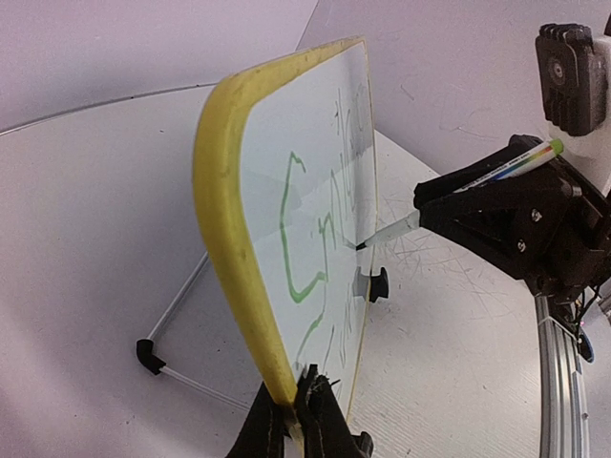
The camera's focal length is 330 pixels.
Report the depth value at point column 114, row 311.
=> 20.3 centimeters.
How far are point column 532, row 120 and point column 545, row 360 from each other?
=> 49.3 centimeters.
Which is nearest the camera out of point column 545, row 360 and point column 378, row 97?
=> Point column 545, row 360.
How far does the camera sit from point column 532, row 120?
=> 55.5 centimeters.
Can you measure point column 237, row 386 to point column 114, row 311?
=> 10.3 centimeters.
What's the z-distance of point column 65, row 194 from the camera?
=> 25.4 centimeters.
